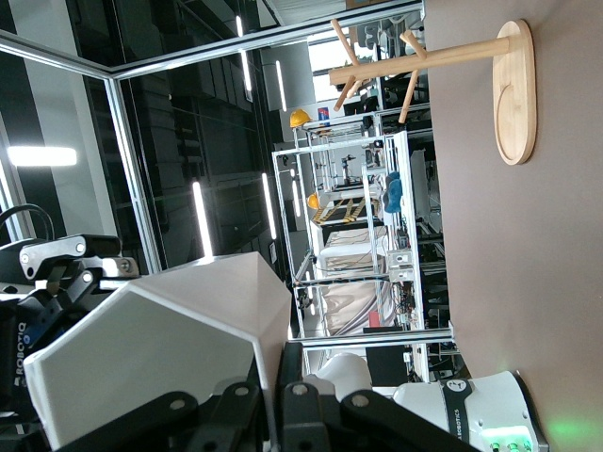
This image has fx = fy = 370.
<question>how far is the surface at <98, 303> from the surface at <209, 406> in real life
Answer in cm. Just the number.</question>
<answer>18.5</answer>
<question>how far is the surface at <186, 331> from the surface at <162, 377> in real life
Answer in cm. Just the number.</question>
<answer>2.4</answer>
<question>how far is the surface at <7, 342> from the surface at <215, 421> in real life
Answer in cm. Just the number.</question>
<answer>23.0</answer>
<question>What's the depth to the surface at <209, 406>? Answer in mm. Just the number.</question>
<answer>116</answer>
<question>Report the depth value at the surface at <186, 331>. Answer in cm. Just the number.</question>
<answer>19.0</answer>
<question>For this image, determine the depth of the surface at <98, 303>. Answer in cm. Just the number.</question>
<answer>25.9</answer>
